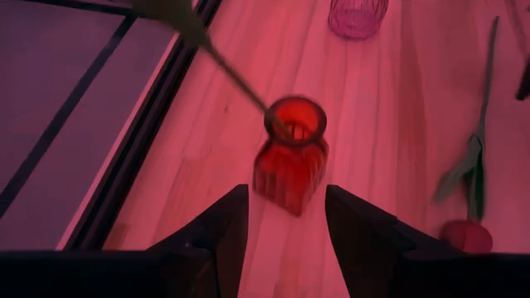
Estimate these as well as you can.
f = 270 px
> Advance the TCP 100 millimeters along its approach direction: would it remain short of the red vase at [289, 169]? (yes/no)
no
